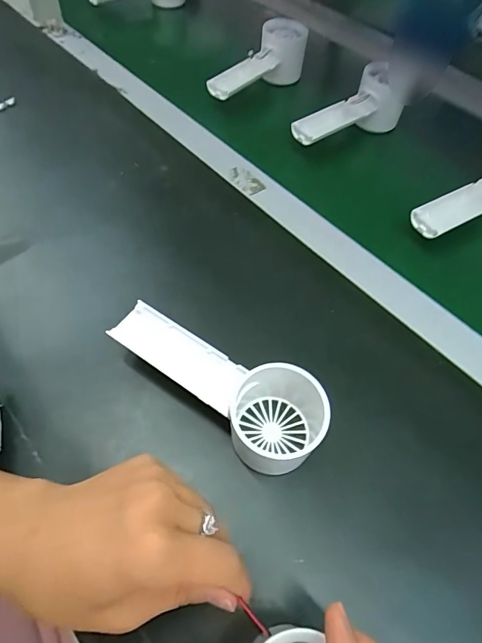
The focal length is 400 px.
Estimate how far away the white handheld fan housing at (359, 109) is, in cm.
45.1
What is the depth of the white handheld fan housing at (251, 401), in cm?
27.7
